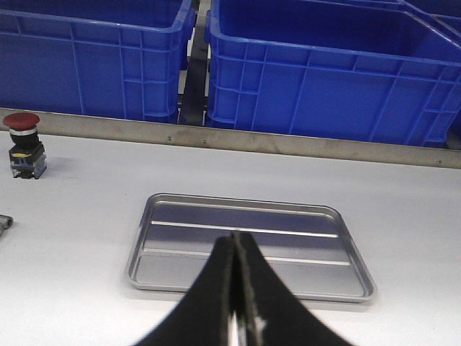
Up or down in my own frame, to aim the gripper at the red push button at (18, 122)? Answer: down
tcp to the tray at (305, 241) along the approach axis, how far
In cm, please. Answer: 24.6 cm
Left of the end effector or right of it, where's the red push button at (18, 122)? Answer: left
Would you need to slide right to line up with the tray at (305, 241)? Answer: yep
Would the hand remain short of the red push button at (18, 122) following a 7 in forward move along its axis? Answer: yep
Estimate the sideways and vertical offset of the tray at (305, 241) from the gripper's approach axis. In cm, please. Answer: right 8.1 cm, down 15.0 cm
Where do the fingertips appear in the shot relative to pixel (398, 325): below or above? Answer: above
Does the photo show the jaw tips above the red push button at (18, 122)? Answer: nope
